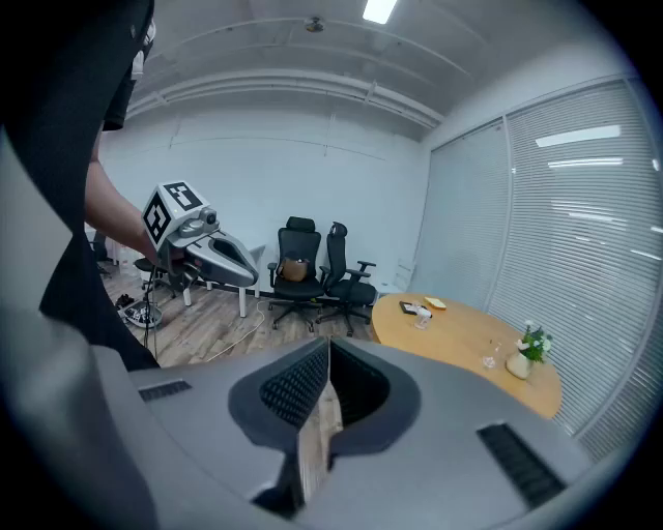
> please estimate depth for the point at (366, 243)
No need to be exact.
2.1 meters.
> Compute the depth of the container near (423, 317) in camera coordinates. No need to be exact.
0.6 meters.
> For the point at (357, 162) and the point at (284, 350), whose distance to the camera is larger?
The point at (357, 162).
